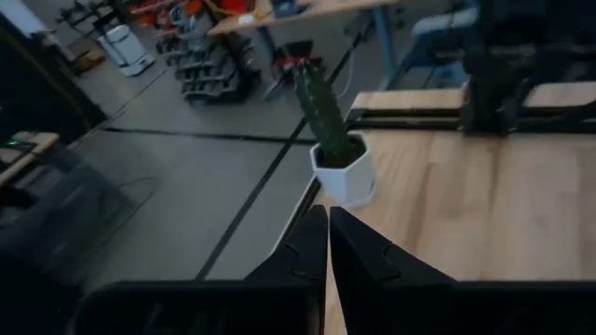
- what is distance of the cactus at pixel (332, 144) to the camera
A: 1.37 meters
B: 0.93 meters
C: 0.63 meters
D: 2.04 meters
- C
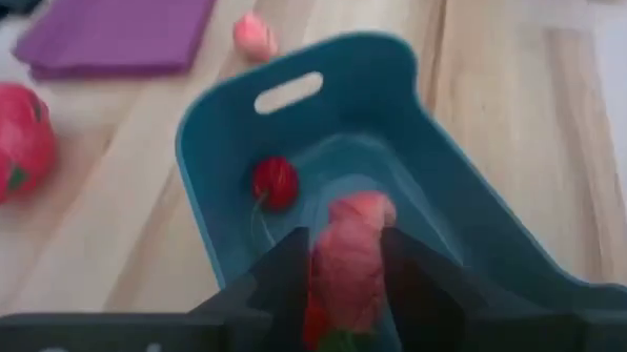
- what is distance of the thin stem at pixel (258, 204) to the camera
A: 0.17 meters
B: 0.30 meters
- A
